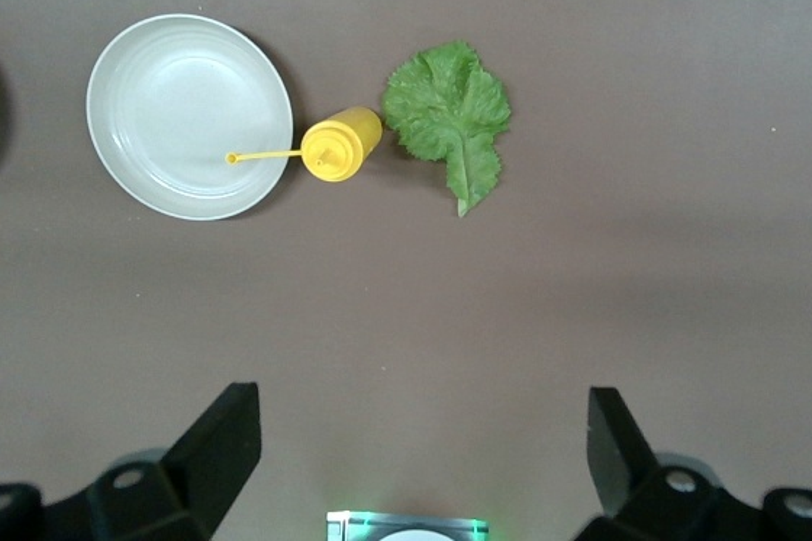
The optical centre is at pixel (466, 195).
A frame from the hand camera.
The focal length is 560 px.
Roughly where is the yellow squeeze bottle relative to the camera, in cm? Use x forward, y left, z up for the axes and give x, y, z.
(41.8, 9.5, 3.6)
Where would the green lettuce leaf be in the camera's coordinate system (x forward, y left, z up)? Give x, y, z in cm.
(55.3, 1.4, 7.7)
